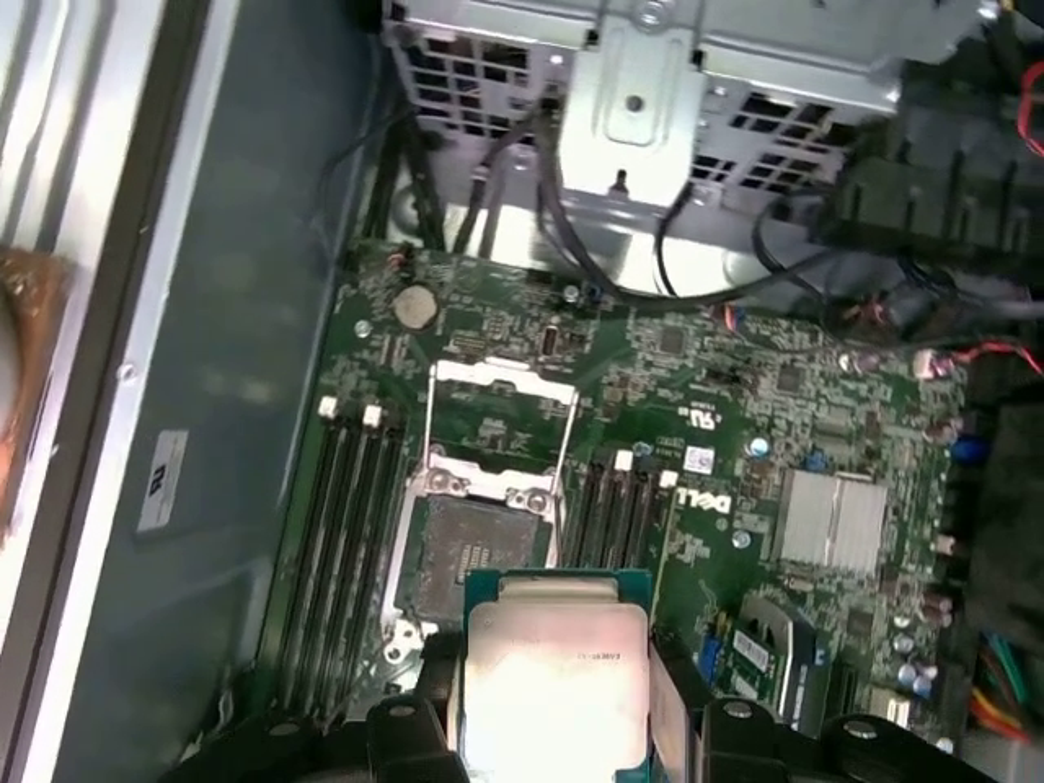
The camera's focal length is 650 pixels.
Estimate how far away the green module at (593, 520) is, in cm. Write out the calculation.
Real size ≈ 30.1 cm
Edges: (296, 471), (930, 576)
Size in the image = √((930 − 296)² + (576 − 471)²) = 643 px
Distance = focal length × real size ÷ size in the image = 650 × 30.1 ÷ 643 = 30.4 cm
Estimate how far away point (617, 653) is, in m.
0.149
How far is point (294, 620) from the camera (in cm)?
29.9
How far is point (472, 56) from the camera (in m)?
0.255
